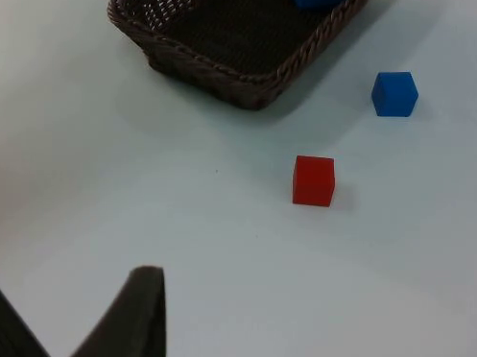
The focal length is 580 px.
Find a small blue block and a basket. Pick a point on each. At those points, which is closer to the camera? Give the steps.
Small blue block: pixel (395, 93), depth ≈ 51.3 cm
Basket: pixel (214, 20), depth ≈ 61.2 cm
Compare the depths: 51.3 < 61.2
Answer: small blue block
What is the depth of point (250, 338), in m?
0.40
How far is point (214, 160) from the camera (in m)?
0.50
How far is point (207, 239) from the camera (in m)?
0.45
